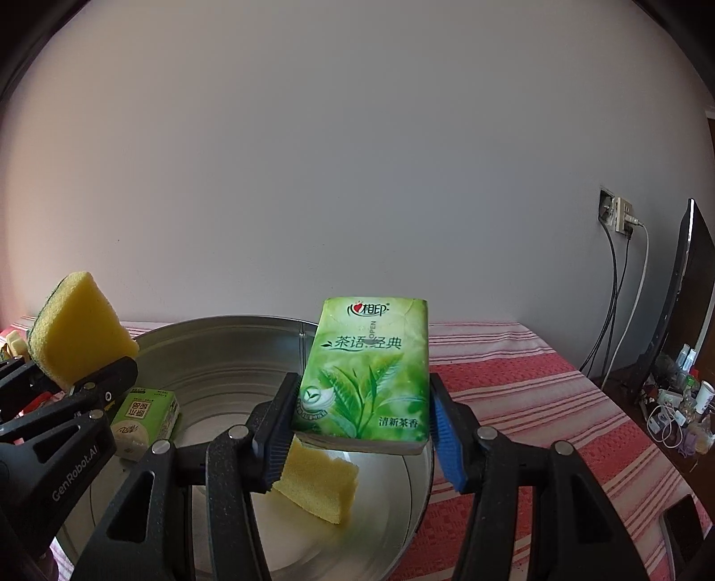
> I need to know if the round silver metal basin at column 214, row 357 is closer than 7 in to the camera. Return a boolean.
false
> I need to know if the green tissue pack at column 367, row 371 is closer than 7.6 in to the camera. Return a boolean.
true
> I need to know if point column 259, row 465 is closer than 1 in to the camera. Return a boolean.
false
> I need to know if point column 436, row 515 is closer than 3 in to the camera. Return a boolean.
false
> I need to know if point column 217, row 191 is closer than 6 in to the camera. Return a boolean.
false
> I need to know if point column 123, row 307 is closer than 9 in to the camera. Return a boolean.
false
